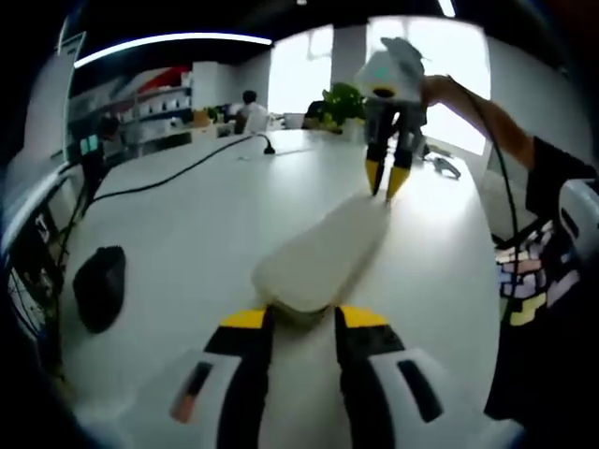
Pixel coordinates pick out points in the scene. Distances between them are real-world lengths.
Input: Now find how far pixel x=362, y=171 is from pixel x=217, y=210.
Output: 35.7 centimeters
Input: Is pixel x=217, y=210 at a shallower depth than pixel x=184, y=76?
Output: yep
Input: which is nearer, pixel x=438, y=94 or pixel x=312, y=94
Output: pixel x=438, y=94
Input: Next, the distance between pixel x=414, y=239 and pixel x=193, y=238.
Output: 26.4 centimeters
Input: Which is farther away in this picture, pixel x=414, y=239 or pixel x=362, y=171?
Output: pixel x=362, y=171
Input: What is the depth value of pixel x=193, y=238?
Output: 19.4 centimeters
